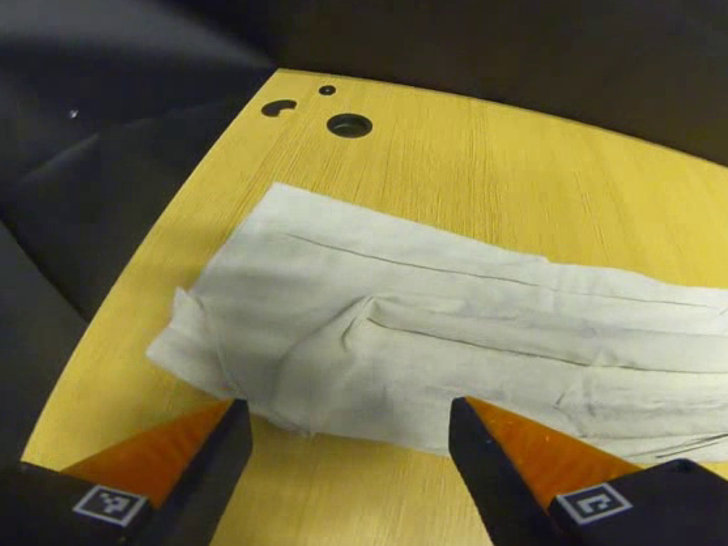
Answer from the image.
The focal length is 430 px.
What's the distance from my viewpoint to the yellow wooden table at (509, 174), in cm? 43
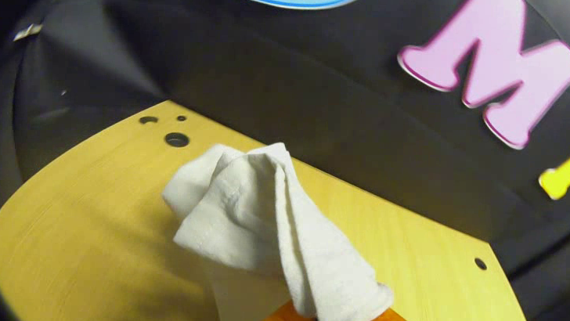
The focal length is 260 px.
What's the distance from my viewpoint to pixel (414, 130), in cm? 39
